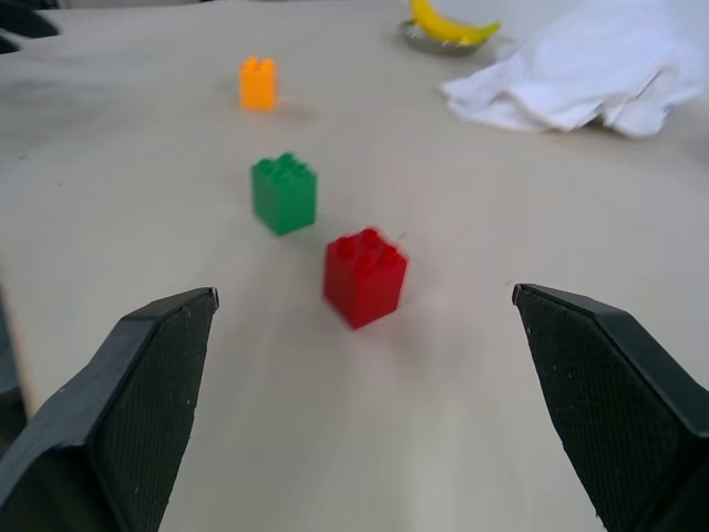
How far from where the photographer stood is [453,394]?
20.1cm

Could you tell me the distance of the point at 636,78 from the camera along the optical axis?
44.5 cm

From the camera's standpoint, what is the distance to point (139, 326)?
0.237 feet

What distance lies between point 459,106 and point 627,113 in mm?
176

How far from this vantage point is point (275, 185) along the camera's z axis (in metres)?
0.27

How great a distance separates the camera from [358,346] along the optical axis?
0.22m

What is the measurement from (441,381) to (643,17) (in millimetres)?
478

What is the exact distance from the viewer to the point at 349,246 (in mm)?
223

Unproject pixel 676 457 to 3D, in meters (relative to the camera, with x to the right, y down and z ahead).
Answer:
(0.043, 0.025, 0.057)

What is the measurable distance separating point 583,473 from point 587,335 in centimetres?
2.4

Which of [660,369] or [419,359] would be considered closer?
[660,369]

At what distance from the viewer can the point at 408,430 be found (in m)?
0.18

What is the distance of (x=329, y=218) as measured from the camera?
30.7 centimetres

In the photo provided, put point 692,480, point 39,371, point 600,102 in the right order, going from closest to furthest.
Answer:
1. point 692,480
2. point 39,371
3. point 600,102

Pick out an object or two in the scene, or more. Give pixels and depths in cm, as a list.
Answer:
- red cube [366, 277]: 21.0 cm

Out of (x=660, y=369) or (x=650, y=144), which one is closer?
(x=660, y=369)

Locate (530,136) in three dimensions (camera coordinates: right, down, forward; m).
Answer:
(0.186, -0.130, 0.452)
